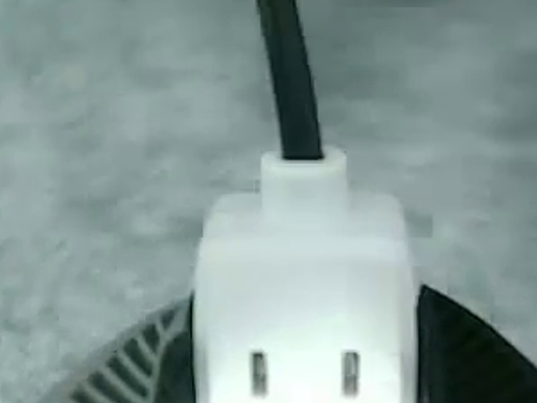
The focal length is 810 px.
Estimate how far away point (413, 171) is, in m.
0.190
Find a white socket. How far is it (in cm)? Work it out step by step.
Location: (299, 270)
Opposite edges: (194, 346), (415, 346)
Apparent size = 415 - 194 = 221 px
Real size ≈ 3.1 cm
Distance from the camera = focal length · real size / apparent size = 810 · 3.1 / 221 = 11.4 cm
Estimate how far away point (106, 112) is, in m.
0.182
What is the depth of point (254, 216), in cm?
11.8
